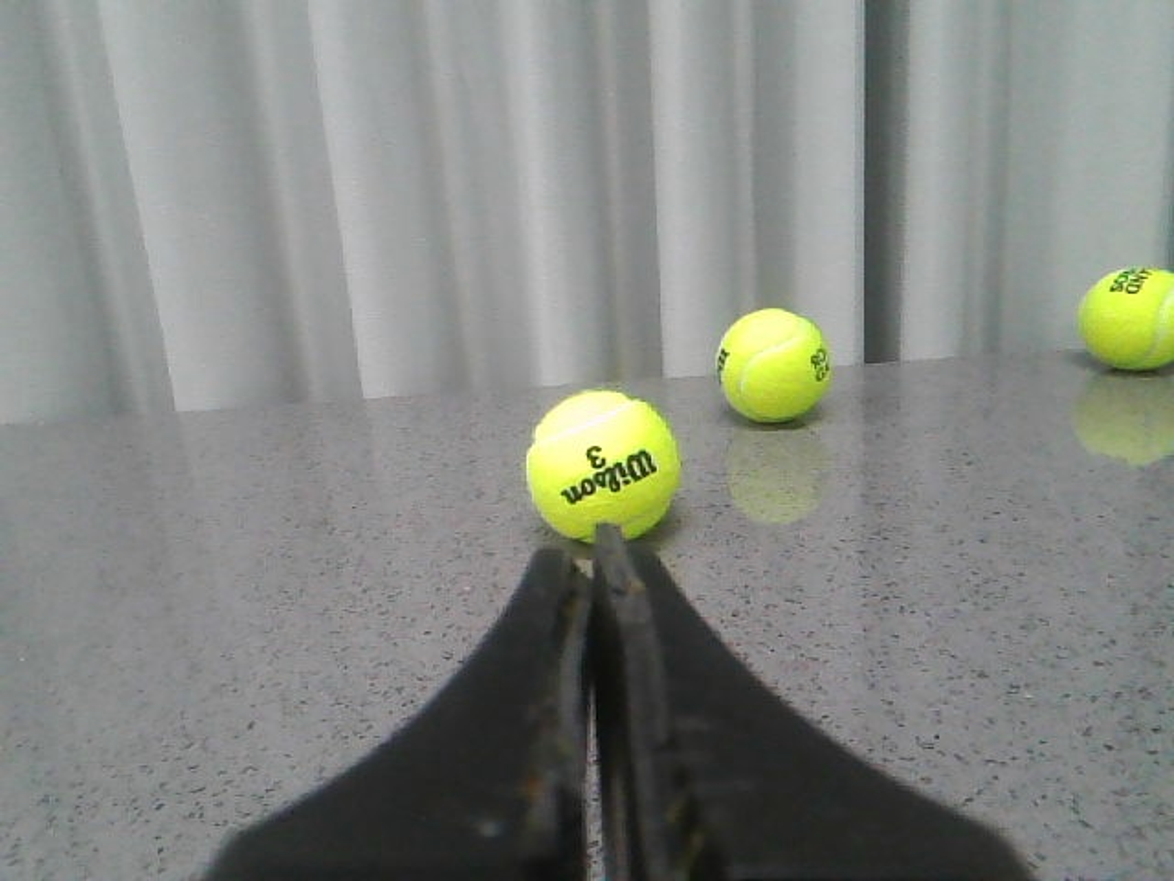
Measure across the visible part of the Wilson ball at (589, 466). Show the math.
Physical span: about 6.8 cm
Edge pixels: (525, 466), (681, 466)
Span in pixels = 681 - 525 = 156 px
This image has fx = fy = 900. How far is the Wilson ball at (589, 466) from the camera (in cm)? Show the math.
Depth = focal length * physical span / span in pixels = 900 * 6.8 / 156 = 39.2 cm
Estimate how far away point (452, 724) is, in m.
0.076
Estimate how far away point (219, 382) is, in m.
0.694
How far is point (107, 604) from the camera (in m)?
0.391
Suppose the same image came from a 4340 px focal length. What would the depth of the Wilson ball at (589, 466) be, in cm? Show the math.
Depth = focal length * physical span / span in pixels = 4340 * 6.8 / 156 = 189.2 cm
